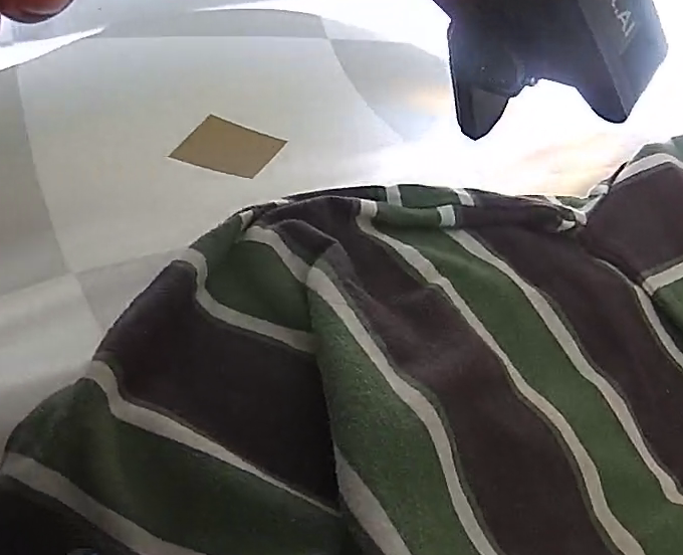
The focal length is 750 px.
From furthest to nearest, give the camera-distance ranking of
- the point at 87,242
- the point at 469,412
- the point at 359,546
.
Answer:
the point at 87,242
the point at 469,412
the point at 359,546

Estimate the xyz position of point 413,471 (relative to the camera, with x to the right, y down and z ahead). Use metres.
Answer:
(0.019, 0.049, 0.189)

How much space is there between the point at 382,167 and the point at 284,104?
79 mm

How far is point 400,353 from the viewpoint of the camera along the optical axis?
0.219m

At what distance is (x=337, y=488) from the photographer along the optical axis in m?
0.189

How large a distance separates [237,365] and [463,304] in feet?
0.253

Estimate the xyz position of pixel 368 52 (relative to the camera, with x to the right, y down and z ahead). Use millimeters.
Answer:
(20, -137, 444)

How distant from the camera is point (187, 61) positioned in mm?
388

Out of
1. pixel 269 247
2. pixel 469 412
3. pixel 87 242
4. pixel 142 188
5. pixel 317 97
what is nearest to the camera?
pixel 469 412

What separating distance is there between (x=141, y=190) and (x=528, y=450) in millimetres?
200

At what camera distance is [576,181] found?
1.133ft

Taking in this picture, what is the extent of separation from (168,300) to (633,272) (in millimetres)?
179

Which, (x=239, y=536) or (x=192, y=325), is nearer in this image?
(x=239, y=536)

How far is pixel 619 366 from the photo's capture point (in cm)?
24.3

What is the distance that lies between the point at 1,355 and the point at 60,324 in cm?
2.4

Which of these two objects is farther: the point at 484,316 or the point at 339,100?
the point at 339,100

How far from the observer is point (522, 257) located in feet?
0.886

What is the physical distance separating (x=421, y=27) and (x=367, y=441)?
354 mm

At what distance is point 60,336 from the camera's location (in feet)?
0.779

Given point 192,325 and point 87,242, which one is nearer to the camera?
point 192,325

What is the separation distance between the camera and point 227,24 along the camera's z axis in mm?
411

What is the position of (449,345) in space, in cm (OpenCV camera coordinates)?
(3.3, 2.0, 22.6)

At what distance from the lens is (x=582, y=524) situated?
0.194m
